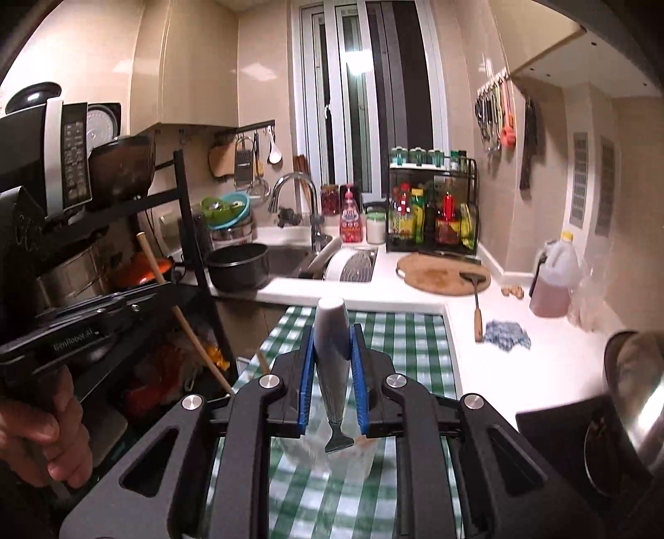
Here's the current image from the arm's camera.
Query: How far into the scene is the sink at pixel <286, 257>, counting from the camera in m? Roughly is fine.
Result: approximately 1.14 m
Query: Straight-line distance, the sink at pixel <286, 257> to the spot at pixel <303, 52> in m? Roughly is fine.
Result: approximately 1.17 m
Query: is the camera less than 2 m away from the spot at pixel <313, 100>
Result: yes
